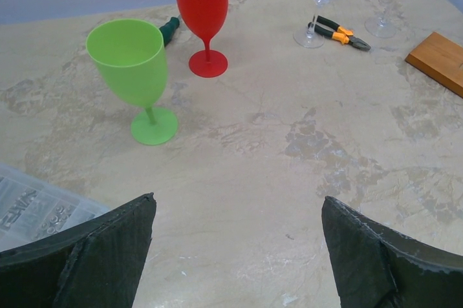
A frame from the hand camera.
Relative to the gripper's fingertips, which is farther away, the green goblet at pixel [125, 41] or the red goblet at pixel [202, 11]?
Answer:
the red goblet
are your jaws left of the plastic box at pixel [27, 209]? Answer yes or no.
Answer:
no
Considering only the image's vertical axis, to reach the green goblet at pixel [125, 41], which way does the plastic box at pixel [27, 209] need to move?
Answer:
up
